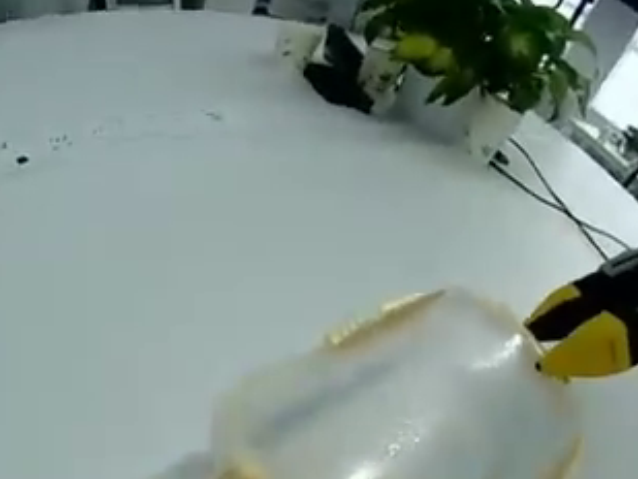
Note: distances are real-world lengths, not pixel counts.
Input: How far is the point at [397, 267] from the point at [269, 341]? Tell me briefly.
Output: About 0.144 m.
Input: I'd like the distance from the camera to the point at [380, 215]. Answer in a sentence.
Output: I'd say 0.402 m.
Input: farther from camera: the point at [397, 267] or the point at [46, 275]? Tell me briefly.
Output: Looks like the point at [397, 267].
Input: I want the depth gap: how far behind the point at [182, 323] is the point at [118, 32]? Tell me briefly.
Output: Just about 0.391 m.
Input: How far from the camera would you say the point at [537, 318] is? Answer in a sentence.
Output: It's roughly 0.222 m from the lens.
